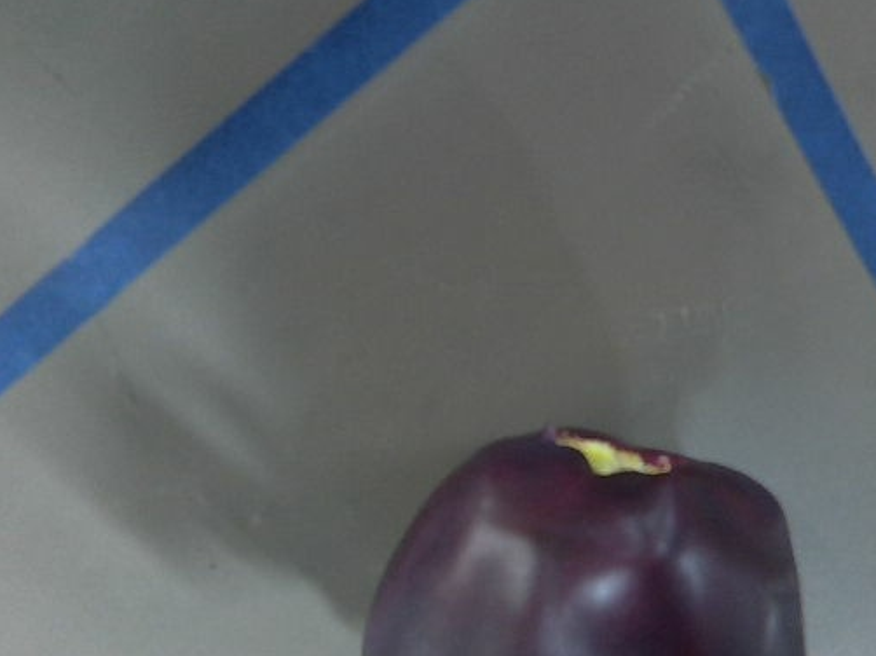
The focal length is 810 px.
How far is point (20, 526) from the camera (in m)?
0.155
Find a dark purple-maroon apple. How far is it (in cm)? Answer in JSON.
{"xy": [587, 648], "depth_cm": 11.3}
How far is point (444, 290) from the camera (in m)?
0.151
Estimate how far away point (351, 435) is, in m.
0.158
